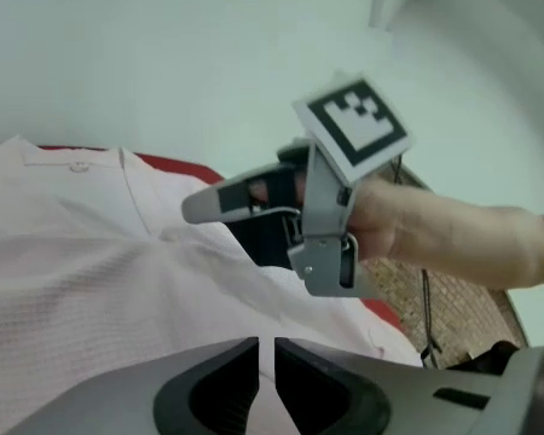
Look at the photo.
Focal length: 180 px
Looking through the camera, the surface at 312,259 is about 0.13 meters away.
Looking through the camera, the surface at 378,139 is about 0.10 meters away.
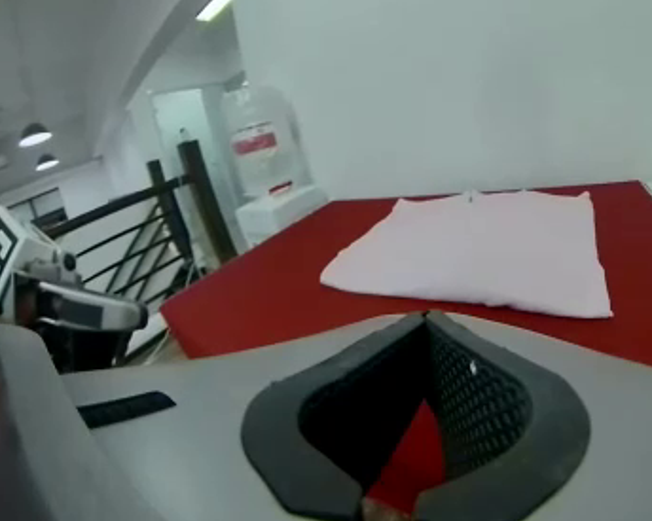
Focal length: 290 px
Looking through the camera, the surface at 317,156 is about 1.23 meters away.
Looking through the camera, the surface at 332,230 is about 0.96 meters away.
